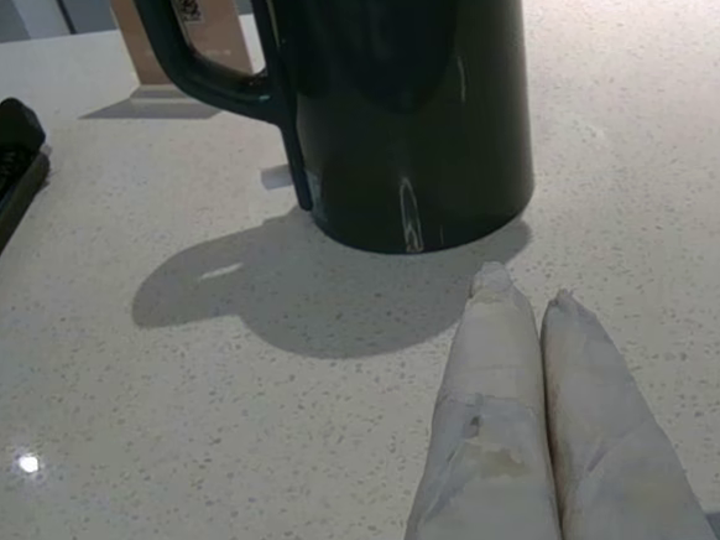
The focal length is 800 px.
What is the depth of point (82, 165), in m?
0.552
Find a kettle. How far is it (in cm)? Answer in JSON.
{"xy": [403, 77], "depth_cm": 38.2}
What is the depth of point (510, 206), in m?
0.456
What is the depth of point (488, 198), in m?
0.440
